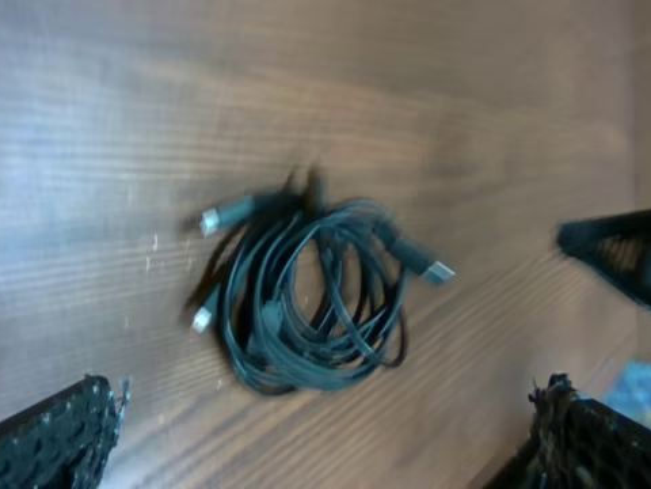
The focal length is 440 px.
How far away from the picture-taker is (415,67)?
13.30 inches

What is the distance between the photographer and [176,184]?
0.210 meters

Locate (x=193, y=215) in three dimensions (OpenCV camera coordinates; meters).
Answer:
(-0.064, -0.014, 0.216)

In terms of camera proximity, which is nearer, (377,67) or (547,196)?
(377,67)

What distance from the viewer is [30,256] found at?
171 millimetres

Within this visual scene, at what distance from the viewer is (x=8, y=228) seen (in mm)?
166

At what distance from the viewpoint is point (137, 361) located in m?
0.199

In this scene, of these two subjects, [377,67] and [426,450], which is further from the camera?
[426,450]

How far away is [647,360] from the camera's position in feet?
2.789

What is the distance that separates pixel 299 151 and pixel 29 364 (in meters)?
0.168

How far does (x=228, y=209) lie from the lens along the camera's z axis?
227 millimetres

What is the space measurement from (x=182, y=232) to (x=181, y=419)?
90mm

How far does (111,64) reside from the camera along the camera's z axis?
0.190 m

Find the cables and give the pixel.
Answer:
[315, 302]

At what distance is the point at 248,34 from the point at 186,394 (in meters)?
0.188

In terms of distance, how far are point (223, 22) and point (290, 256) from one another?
0.125 metres

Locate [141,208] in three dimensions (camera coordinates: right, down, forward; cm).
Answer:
(-8.3, -1.6, 19.9)

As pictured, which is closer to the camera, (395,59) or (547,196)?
(395,59)
